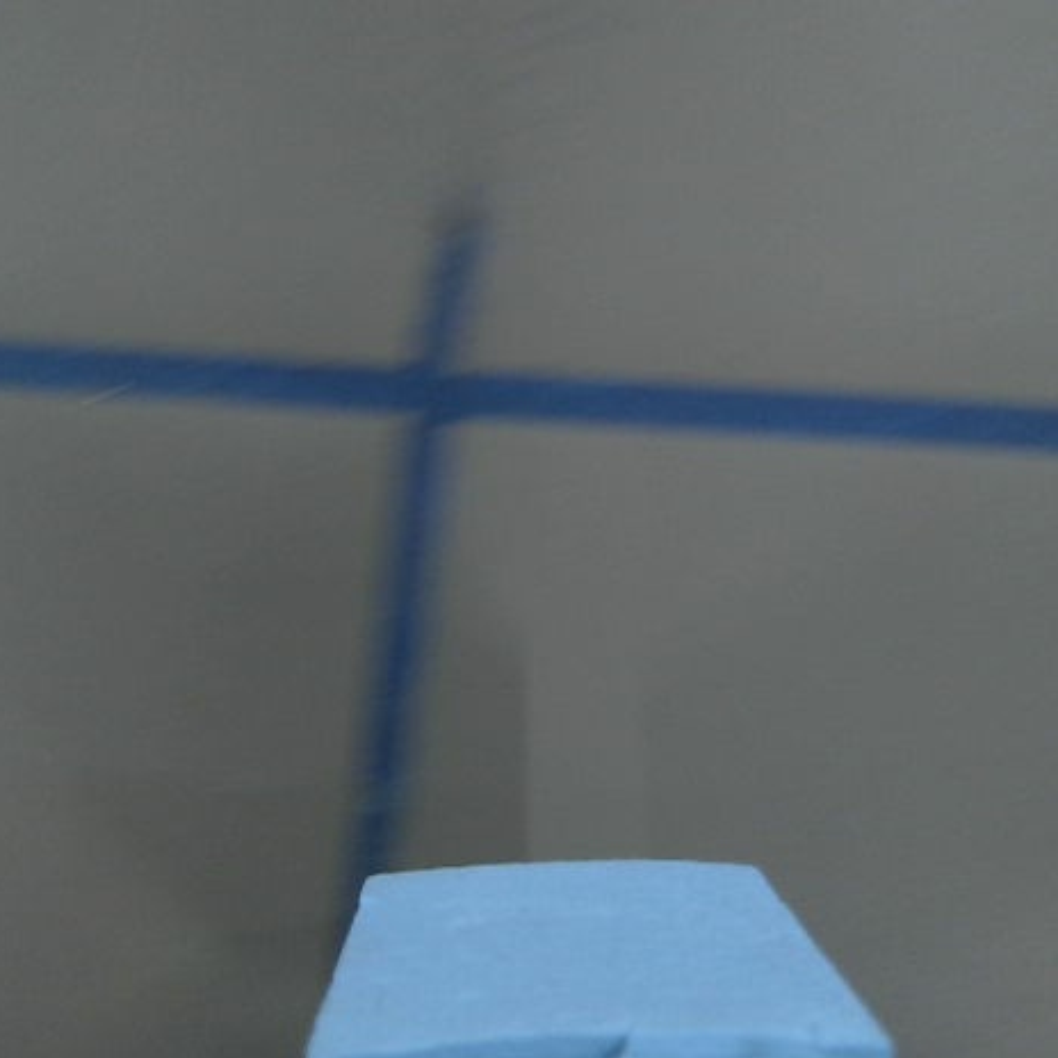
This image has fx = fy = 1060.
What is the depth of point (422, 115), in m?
0.214
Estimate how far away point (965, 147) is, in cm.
21.7
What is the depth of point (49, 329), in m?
0.213
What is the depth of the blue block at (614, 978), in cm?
12.8
